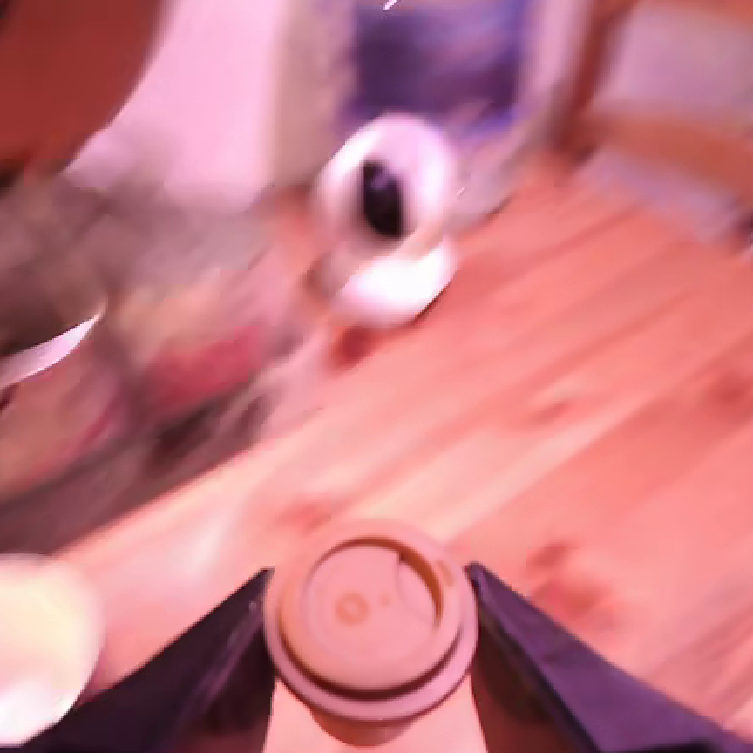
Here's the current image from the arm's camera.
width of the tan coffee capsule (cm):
2.8
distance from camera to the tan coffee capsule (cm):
10.6
